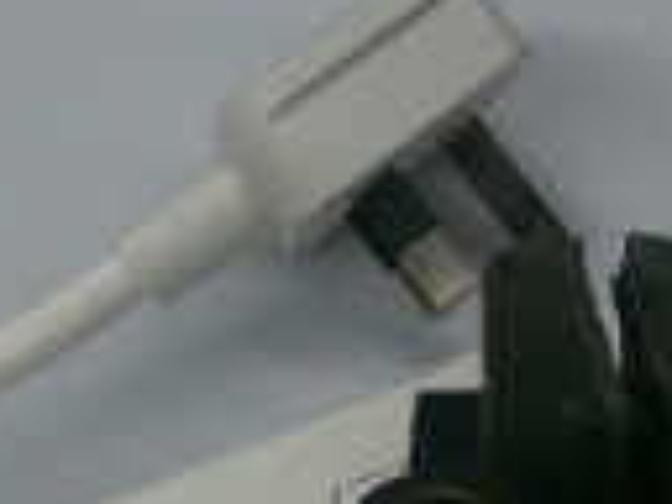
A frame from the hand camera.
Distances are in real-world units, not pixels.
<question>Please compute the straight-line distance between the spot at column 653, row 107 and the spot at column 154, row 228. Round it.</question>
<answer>0.07 m</answer>
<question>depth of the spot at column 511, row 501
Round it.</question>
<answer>0.07 m</answer>
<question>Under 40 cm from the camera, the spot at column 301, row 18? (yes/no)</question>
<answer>yes</answer>
